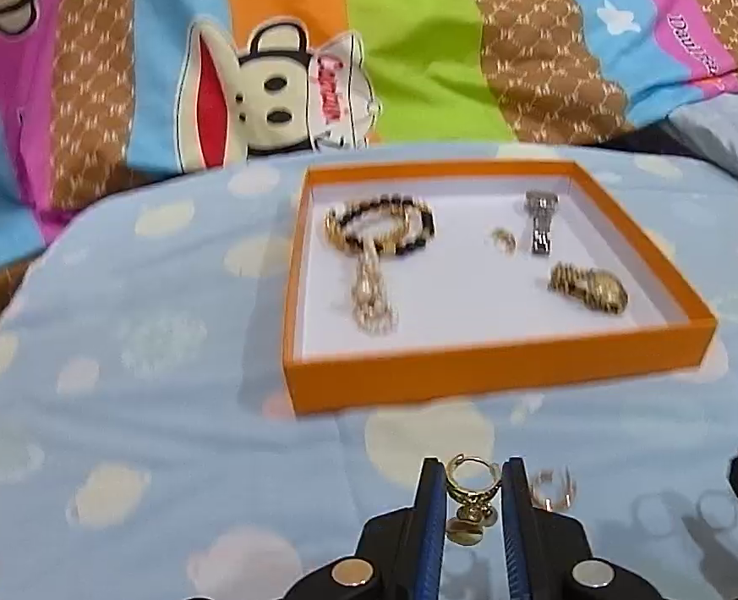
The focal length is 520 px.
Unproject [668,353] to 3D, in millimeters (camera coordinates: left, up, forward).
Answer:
(-143, -25, 220)

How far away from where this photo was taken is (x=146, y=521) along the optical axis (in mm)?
189

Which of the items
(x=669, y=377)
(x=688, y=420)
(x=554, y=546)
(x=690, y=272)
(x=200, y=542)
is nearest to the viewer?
(x=554, y=546)

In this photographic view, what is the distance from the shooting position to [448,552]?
0.564ft

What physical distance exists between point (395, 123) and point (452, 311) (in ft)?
1.052

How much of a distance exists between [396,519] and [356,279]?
0.680ft

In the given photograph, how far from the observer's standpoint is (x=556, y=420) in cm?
21.4

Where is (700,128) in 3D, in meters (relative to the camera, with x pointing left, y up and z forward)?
(-0.354, 0.200, 0.467)

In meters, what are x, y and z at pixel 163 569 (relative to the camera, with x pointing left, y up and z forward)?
(0.085, -0.100, 0.172)

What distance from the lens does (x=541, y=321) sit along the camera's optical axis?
27.0cm

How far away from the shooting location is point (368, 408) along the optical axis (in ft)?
0.751

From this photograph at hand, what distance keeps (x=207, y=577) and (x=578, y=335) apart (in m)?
0.183

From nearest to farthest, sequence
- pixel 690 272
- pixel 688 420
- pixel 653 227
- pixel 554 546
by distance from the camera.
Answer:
pixel 554 546, pixel 688 420, pixel 690 272, pixel 653 227

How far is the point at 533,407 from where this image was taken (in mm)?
221

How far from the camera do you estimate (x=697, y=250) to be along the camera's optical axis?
1.051 feet

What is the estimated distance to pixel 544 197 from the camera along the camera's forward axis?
36.4 cm

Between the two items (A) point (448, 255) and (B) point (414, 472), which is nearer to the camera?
(B) point (414, 472)

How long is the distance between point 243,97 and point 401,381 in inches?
15.12

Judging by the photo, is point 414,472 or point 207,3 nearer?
point 414,472

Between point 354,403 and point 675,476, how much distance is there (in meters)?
0.144

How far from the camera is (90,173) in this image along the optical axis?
0.493m

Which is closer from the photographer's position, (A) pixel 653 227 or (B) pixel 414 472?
(B) pixel 414 472

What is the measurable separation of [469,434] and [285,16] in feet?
1.567
